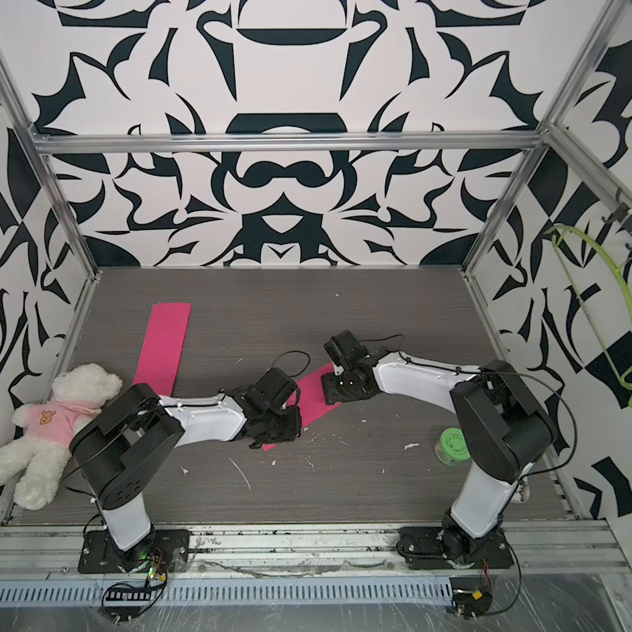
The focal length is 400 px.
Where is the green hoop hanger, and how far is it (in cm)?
(553, 231), 90.9 cm
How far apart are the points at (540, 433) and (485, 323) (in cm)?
72.7
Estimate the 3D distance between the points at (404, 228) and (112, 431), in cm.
97.9
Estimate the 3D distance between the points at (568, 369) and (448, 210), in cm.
49.9
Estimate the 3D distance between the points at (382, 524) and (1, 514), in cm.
79.0
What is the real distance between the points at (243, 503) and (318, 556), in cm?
17.2
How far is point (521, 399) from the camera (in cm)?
51.2
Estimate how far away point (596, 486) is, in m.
0.817
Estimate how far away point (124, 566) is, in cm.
67.1
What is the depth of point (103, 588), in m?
0.719
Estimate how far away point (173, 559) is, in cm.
74.0
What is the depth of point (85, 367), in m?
0.912
